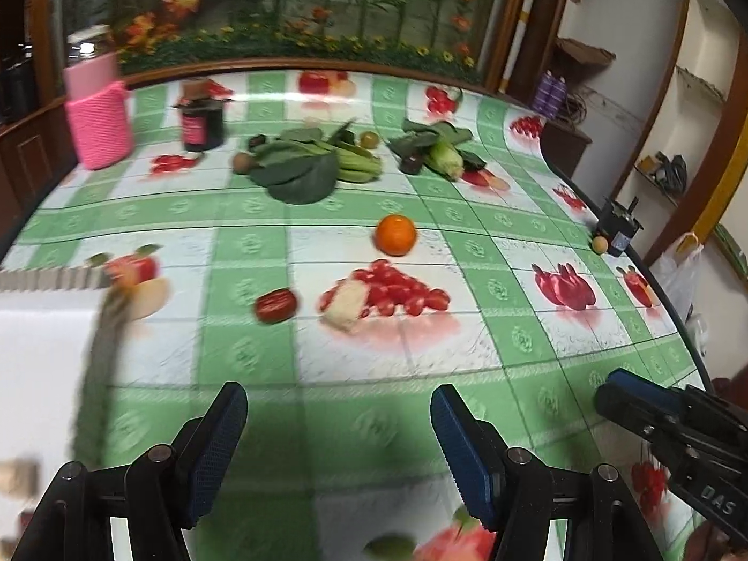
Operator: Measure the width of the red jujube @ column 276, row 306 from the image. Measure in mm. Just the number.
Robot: 28
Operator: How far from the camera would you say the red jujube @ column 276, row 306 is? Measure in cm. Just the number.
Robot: 19.5
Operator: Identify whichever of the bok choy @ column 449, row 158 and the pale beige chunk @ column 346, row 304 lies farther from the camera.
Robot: bok choy
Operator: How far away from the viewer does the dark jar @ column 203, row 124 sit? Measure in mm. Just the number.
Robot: 317
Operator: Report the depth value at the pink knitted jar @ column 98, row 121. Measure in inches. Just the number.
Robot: 10.3
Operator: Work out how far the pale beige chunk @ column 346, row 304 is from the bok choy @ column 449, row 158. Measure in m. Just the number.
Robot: 0.267
